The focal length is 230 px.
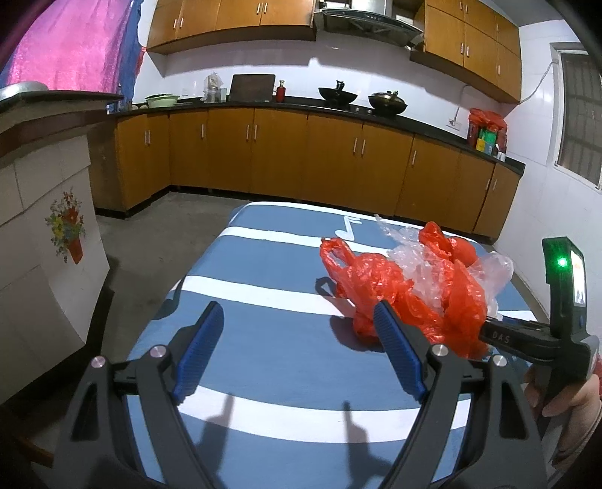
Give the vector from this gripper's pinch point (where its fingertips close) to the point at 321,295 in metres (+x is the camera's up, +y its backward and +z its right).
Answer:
(-0.021, -0.128, 0.025)

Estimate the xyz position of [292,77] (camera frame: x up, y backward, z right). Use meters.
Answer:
(1.508, -1.665, -0.068)

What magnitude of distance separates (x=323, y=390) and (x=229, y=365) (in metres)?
0.079

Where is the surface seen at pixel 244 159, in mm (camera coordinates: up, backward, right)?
(633, -1581, -408)

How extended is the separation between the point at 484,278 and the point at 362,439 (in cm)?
20.0

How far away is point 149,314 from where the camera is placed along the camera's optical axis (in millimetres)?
742

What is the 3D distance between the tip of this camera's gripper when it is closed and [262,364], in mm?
84

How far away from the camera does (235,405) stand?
0.137 m

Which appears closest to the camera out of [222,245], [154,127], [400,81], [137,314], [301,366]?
[301,366]

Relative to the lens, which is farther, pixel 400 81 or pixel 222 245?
pixel 400 81

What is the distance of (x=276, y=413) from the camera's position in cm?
13.7

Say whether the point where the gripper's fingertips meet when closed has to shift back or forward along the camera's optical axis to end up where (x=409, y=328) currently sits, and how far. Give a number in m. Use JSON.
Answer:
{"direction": "back", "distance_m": 0.045}

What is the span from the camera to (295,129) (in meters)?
1.433

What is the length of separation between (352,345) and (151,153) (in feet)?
6.066

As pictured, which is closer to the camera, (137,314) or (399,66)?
(137,314)

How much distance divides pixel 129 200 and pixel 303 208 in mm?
1490

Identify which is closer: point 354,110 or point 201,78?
point 354,110

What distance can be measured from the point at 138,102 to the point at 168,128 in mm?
685

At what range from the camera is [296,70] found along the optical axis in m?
1.626

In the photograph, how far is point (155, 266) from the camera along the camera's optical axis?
0.985 metres

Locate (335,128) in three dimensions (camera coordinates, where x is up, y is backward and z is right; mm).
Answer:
(791, -1396, 239)

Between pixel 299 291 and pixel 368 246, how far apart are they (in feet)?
0.536

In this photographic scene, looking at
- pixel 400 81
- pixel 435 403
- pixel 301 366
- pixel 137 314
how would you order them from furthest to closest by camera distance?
1. pixel 400 81
2. pixel 137 314
3. pixel 301 366
4. pixel 435 403

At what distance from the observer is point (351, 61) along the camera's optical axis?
152.0 centimetres

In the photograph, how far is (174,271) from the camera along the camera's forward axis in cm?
98.0

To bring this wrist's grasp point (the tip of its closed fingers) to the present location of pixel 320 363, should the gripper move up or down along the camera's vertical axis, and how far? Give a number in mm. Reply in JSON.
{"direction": "down", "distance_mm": 66}

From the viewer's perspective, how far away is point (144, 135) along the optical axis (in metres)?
1.244
